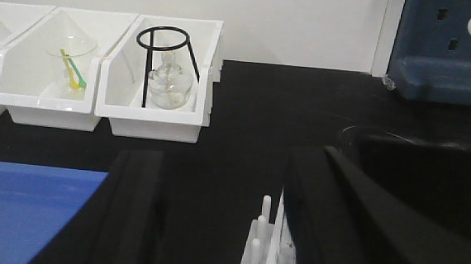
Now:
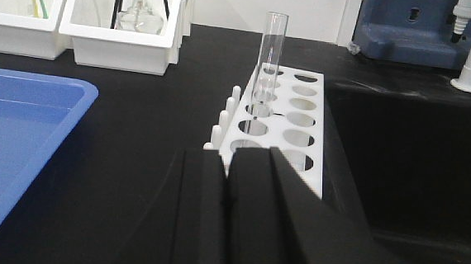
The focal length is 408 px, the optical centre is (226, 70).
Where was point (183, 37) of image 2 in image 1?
[214, 85]
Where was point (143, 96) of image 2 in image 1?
[178, 176]
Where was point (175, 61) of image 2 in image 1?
[207, 124]
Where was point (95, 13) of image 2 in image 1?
[129, 74]
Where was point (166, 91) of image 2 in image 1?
[200, 166]
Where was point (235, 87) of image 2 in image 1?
[266, 198]
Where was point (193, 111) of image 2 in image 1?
[227, 194]
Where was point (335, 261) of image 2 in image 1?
on the gripper
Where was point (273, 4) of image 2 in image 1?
[302, 38]
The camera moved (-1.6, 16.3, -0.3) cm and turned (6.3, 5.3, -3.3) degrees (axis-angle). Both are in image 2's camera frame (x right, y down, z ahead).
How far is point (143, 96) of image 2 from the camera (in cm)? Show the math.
In image 1: (178, 176)
Lens distortion: small
Without the rotation = (178, 176) rotated by (-6.3, -5.3, 3.3) degrees = (129, 223)
Parallax in y = 223 - 96 = 127 px
Pixels from centre = 223 - 70 = 153 px
Depth = (focal length · move down - pixels from centre · move ahead) / parallax = (408 · 16.3 - 153 · (-0.3)) / 127 = (6650.4 - (-45.9)) / 127 = 6696.3 / 127 = 52.7 cm
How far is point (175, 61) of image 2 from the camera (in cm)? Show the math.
In image 1: (207, 124)
Lens distortion: small
Without the rotation = (207, 124) rotated by (-6.3, -5.3, 3.3) degrees = (164, 169)
Parallax in y = 169 - 61 = 108 px
Pixels from centre = 169 - 70 = 99 px
Depth = (focal length · move down - pixels from centre · move ahead) / parallax = (408 · 16.3 - 99 · (-0.3)) / 108 = (6650.4 - (-29.7)) / 108 = 6680.1 / 108 = 61.9 cm
